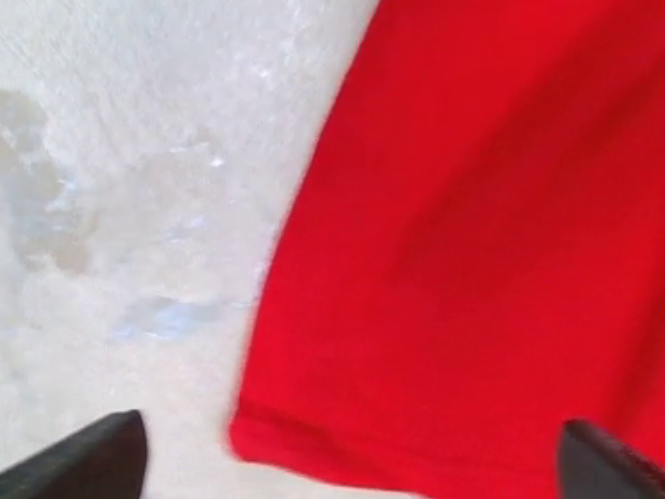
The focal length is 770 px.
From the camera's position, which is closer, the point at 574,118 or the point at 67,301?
the point at 574,118

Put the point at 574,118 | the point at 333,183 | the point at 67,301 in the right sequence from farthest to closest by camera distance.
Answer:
the point at 67,301
the point at 333,183
the point at 574,118

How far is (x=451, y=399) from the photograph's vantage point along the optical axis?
0.24m

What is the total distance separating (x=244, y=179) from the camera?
216mm

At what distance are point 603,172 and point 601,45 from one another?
3.2cm

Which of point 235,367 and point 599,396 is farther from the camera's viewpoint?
point 235,367

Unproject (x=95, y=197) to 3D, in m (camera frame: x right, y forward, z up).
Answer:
(-0.068, 0.228, 0.015)

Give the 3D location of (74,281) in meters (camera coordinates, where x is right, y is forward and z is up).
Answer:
(-0.080, 0.245, -0.010)

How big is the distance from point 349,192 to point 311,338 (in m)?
0.05

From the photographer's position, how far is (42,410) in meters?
0.28

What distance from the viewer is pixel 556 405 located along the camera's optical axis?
0.747 ft

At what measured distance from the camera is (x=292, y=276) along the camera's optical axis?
22.5cm

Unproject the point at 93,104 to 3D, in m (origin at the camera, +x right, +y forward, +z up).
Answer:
(-0.063, 0.214, 0.038)

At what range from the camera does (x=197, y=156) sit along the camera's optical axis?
0.706ft

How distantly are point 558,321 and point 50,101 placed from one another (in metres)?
0.15

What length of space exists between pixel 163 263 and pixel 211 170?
3.7 cm

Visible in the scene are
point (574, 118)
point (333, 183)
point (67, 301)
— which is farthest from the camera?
point (67, 301)

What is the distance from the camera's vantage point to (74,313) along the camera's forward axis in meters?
0.25

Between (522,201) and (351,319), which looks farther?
(351,319)

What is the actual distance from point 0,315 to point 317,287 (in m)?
0.11

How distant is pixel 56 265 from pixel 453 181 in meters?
0.12

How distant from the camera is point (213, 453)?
0.27 meters

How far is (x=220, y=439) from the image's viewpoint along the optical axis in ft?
0.88
